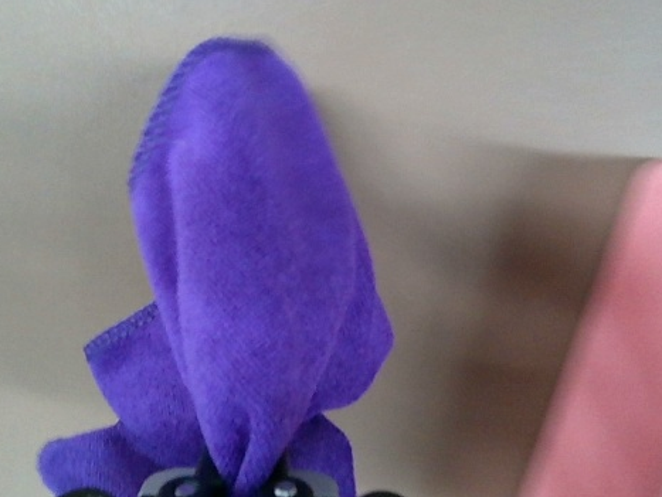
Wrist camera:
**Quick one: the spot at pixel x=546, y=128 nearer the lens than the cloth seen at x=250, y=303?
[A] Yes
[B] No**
[B]

